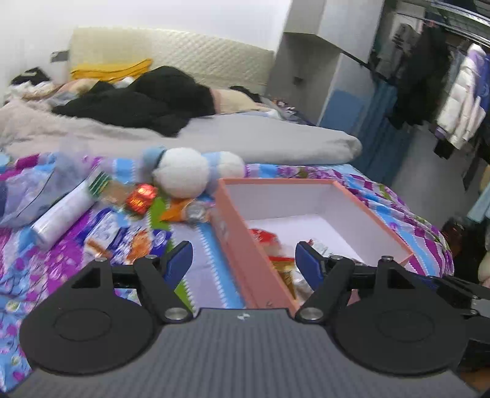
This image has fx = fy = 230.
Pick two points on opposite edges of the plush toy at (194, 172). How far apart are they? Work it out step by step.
Physical size ≈ 24.0 cm
Edge pixels: (150, 172), (244, 173)
Size in the image = √((244 - 150)² + (173 - 172)²) = 94 px
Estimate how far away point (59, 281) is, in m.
0.262
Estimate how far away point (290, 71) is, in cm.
208.6
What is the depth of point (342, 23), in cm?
146.3
